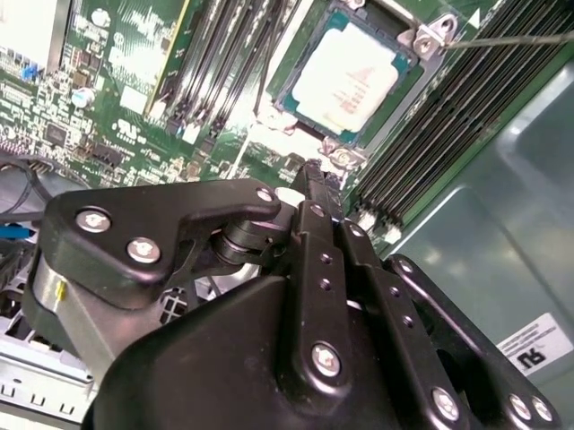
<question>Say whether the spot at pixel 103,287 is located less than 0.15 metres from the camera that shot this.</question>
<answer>Yes.</answer>
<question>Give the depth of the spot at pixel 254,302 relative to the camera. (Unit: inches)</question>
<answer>3.0</answer>
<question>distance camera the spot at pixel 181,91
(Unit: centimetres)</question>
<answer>19.0</answer>
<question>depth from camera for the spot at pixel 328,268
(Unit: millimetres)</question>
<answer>90</answer>
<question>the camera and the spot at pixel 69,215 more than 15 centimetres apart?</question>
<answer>No.</answer>
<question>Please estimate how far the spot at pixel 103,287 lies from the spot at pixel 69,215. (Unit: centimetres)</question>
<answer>1.6</answer>
